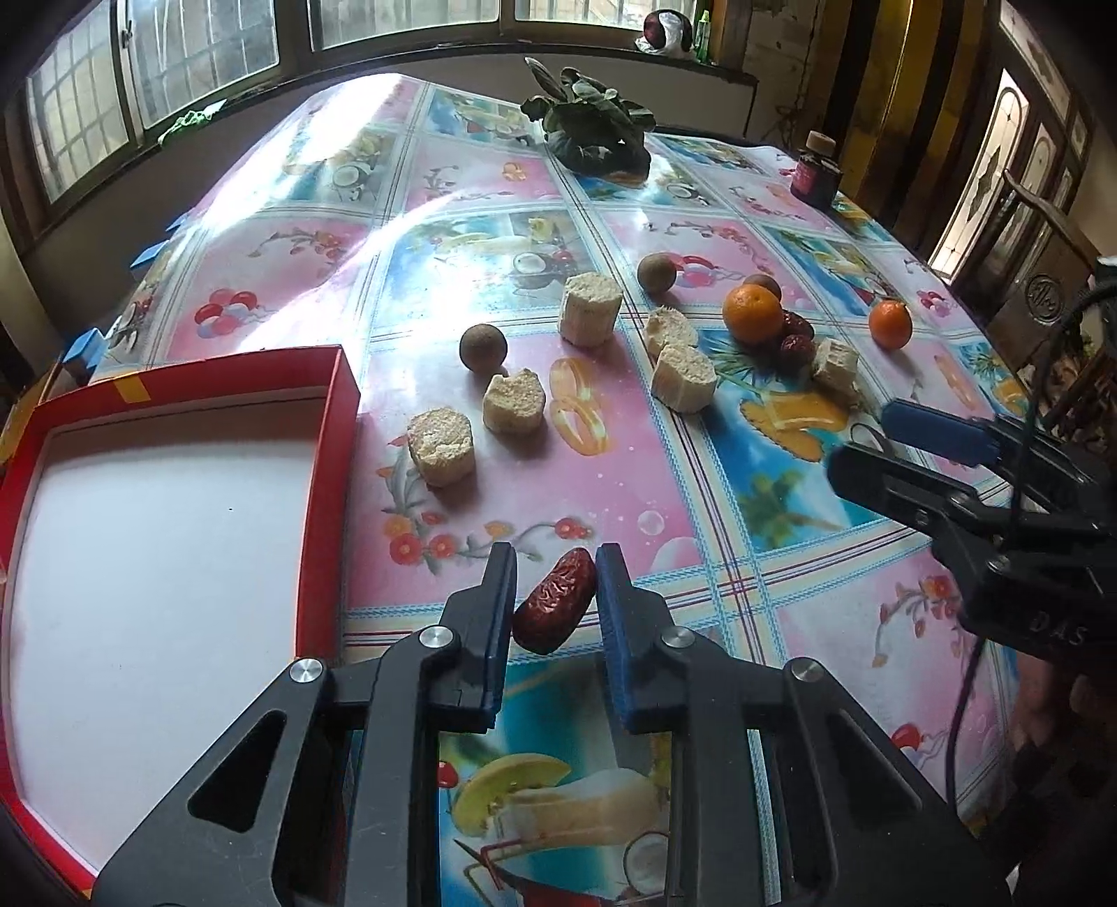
1. If a sonar at the camera pinged, whose echo would come back first, the brown round fruit seen at (482,347) or the plant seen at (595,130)?
the brown round fruit
2. Pulled directly away from the camera, would the brown round fruit seen at (482,347) lead the way ahead of the dark red date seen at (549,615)?
yes
